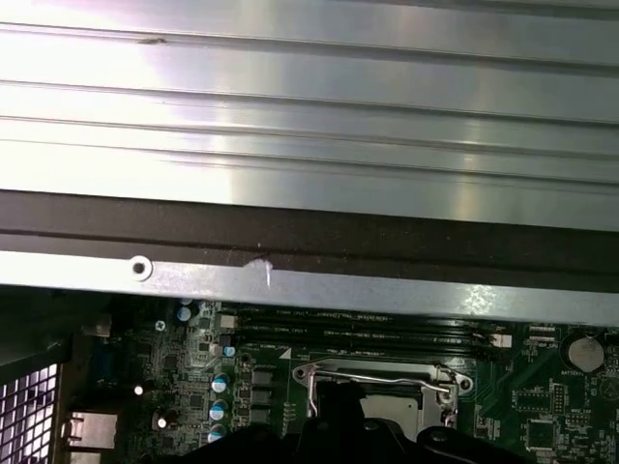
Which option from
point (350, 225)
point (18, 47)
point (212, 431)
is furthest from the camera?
point (18, 47)

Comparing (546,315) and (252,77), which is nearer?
(546,315)

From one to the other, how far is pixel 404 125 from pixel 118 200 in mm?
207

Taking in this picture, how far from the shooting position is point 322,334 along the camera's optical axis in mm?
218

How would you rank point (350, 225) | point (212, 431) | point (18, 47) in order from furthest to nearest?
1. point (18, 47)
2. point (212, 431)
3. point (350, 225)

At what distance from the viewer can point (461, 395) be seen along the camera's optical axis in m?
0.217

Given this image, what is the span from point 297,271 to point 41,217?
0.166 ft

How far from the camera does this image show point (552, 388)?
0.714ft

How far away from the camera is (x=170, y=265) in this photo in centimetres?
7.3

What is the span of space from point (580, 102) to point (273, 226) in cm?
26.3

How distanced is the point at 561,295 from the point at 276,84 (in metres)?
0.215

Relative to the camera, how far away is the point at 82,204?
7.3cm

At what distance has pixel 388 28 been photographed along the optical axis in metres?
0.246

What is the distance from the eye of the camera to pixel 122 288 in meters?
0.074

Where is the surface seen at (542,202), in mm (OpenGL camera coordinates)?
(144, 22, -235)

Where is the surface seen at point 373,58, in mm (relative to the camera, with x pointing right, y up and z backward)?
(41, 115, -245)

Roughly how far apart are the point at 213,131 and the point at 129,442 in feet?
0.623

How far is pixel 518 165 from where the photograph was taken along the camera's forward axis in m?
0.240

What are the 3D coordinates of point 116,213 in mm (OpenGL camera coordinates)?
(-37, 5, -73)

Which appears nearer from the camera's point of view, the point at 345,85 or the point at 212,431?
the point at 212,431

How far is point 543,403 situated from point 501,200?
0.397 feet

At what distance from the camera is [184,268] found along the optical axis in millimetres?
73
